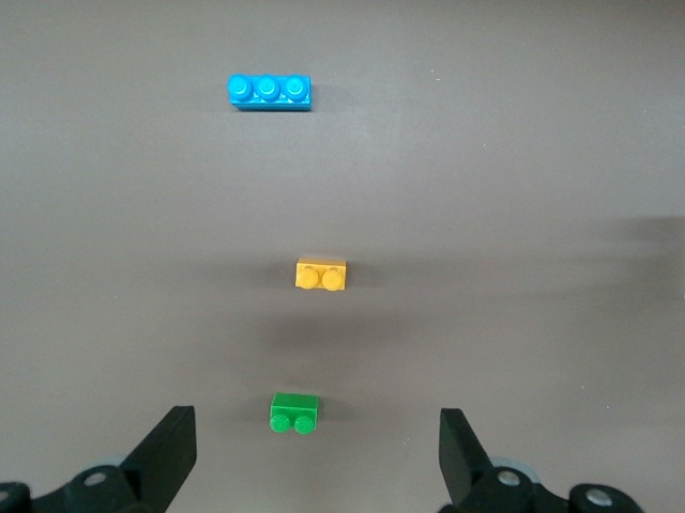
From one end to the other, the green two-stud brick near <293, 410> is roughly 6 cm.
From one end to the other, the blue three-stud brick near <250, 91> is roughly 9 cm.
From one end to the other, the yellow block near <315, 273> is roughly 6 cm.
